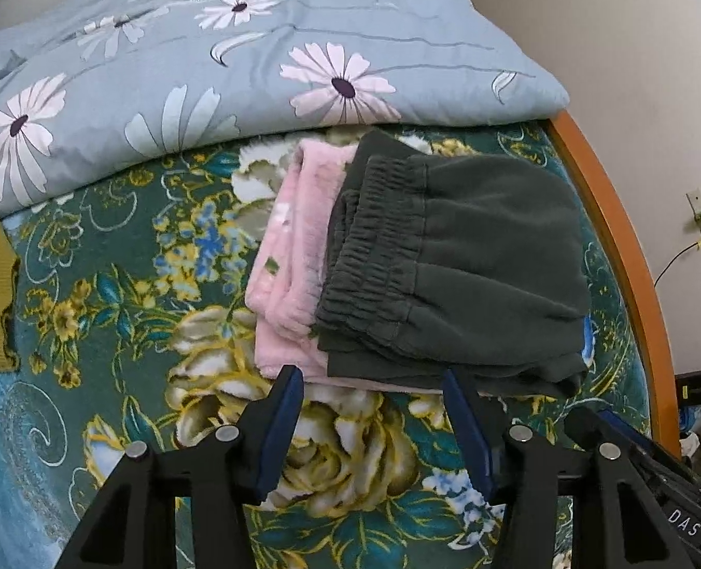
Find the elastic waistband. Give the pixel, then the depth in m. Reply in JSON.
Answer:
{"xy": [378, 246], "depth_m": 0.179}

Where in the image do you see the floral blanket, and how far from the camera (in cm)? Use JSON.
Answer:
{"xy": [113, 308], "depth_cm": 25.5}

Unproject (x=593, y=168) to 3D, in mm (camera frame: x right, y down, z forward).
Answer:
(442, -218, 425)

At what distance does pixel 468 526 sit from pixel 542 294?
0.853 feet

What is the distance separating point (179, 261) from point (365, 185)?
206mm

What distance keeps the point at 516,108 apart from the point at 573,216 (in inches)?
9.88

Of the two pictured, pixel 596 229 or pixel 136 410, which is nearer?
pixel 136 410

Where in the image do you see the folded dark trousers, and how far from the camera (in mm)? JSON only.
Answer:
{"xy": [476, 267], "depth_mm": 185}

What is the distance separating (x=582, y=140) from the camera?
44.2cm

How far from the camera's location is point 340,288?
0.169 m

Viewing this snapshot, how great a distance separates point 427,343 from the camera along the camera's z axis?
0.554 ft

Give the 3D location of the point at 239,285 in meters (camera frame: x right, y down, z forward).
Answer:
(-0.105, 0.001, 0.286)

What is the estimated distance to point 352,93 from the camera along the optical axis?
30.7 cm

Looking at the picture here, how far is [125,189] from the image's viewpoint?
0.944ft

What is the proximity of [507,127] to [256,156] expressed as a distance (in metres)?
0.369

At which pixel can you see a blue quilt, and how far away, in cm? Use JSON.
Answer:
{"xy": [217, 65], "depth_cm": 27.4}

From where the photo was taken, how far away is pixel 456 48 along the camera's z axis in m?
0.345

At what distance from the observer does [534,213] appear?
196mm

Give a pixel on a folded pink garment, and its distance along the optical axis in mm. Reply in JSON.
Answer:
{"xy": [290, 256], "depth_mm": 228}

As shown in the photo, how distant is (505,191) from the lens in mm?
196

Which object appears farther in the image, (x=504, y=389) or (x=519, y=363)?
(x=504, y=389)

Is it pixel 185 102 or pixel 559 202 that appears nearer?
pixel 559 202
